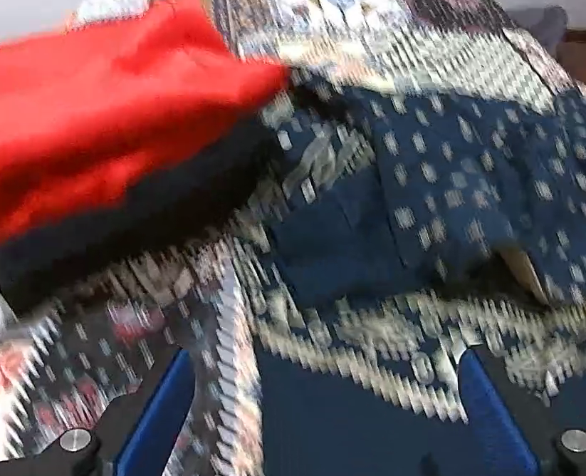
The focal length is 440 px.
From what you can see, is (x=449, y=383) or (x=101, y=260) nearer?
(x=449, y=383)

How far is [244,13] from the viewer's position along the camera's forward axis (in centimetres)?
57.3

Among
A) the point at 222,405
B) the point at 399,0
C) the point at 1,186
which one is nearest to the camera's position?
the point at 1,186

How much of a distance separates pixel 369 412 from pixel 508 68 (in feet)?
1.756

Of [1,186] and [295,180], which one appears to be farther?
[295,180]

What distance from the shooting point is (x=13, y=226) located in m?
0.216

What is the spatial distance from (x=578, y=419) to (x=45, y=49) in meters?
0.435

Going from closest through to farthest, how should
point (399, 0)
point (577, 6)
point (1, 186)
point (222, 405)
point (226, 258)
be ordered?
point (1, 186) → point (222, 405) → point (226, 258) → point (399, 0) → point (577, 6)

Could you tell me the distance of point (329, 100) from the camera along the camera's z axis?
13.26 inches

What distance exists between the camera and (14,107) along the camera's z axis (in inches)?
8.40

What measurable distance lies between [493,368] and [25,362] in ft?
0.951

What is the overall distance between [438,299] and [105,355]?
8.80 inches

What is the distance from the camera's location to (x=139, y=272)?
0.331 meters

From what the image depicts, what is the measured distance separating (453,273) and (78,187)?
0.728 ft

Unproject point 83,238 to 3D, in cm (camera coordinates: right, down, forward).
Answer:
(-14.2, 0.0, 27.2)

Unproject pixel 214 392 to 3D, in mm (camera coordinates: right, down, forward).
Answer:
(-47, 90, 243)

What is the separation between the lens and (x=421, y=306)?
0.852ft

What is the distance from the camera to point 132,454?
0.233 feet

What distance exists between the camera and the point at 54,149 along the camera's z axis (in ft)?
0.672

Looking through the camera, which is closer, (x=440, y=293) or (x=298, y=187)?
(x=440, y=293)

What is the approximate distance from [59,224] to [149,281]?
0.101 metres

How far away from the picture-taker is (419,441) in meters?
0.203

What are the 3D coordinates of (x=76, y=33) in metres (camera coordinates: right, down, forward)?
(-0.178, -0.164, 0.296)
